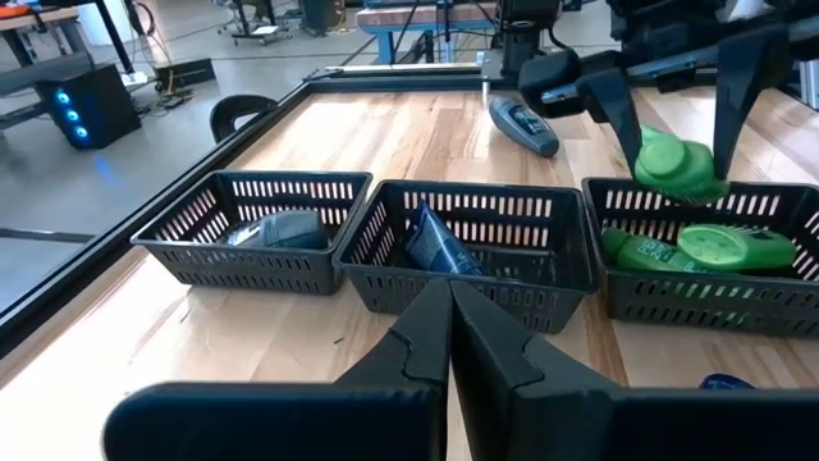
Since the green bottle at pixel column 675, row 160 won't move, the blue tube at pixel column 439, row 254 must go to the right in the image to meet it.
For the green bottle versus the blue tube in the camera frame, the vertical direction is up.
